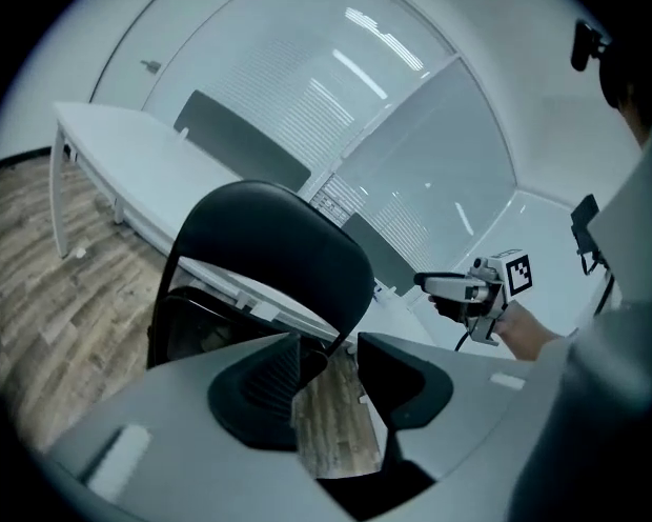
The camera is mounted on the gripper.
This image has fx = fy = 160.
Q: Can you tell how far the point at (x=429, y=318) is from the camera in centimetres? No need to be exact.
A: approximately 114 centimetres
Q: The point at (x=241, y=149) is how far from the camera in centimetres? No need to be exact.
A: approximately 61 centimetres
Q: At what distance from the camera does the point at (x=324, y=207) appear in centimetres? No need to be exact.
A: approximately 84 centimetres
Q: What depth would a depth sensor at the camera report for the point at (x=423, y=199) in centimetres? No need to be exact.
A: approximately 87 centimetres
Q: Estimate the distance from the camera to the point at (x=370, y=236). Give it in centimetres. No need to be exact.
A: approximately 92 centimetres
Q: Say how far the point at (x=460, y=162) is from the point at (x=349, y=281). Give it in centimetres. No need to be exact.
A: approximately 117 centimetres
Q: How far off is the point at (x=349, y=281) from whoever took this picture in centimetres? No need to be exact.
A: approximately 34 centimetres
